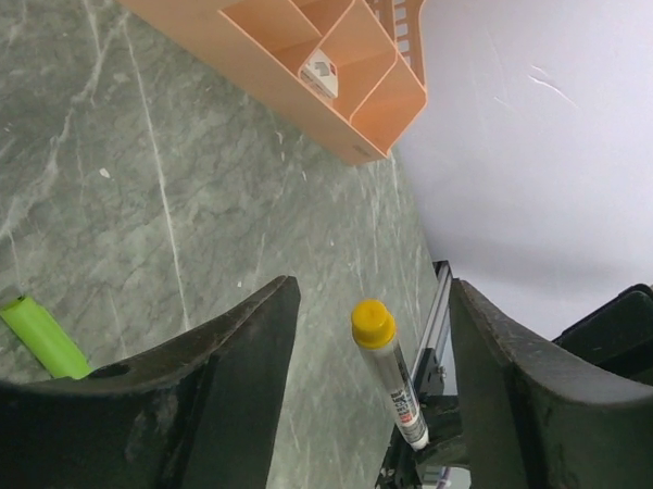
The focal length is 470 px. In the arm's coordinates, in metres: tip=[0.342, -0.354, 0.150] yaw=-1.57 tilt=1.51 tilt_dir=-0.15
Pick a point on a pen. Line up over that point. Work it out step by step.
Pen: pixel (394, 386)
Where the gripper would land: (75, 336)
Offset right in the picture ~ 0.004 m
Offset up in the picture ~ -0.030 m
Picture right, in the arm's axes = (cos(yaw), sin(yaw)) = (cos(-1.57), sin(-1.57)) = (0.001, -1.000)
Picture up, in the arm's axes = (-sin(yaw), cos(yaw)) = (1.000, 0.001)
Move = offset right * picture right + offset up * picture up = 0.004 * (0.001, -1.000) + (-0.030) * (1.000, 0.001) = (-0.030, -0.004) m
New position = tip + move = (0.342, -0.354) + (-0.030, -0.004) = (0.312, -0.358) m
Length of the move = sqrt((-0.030)**2 + (-0.004)**2) = 0.030 m
Lined up before moving (within 0.02 m)? 0.030 >= 0.02, so no
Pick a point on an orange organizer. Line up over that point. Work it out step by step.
Orange organizer: pixel (291, 65)
Where the gripper would land: (75, 336)
Offset right in the picture ~ 0.056 m
Offset up in the picture ~ 0.208 m
Picture right, in the arm's axes = (cos(yaw), sin(yaw)) = (cos(-1.57), sin(-1.57)) = (0.001, -1.000)
Picture up, in the arm's axes = (-sin(yaw), cos(yaw)) = (1.000, 0.001)
Move = offset right * picture right + offset up * picture up = 0.056 * (0.001, -1.000) + 0.208 * (1.000, 0.001) = (0.208, -0.056) m
New position = tip + move = (0.342, -0.354) + (0.208, -0.056) = (0.550, -0.410) m
Length of the move = sqrt(0.208**2 + (-0.056)**2) = 0.215 m
Lined up before moving (within 0.02 m)? 0.215 >= 0.02, so no
